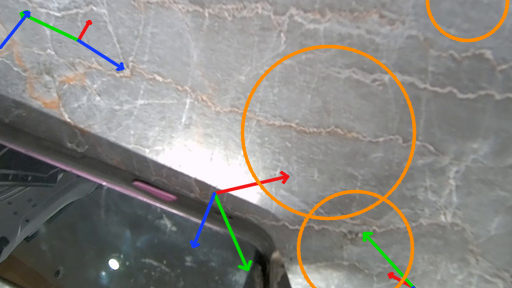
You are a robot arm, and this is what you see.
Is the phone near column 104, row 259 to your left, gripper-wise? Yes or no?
yes

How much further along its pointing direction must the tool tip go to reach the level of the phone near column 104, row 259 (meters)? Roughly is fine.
0.02 meters

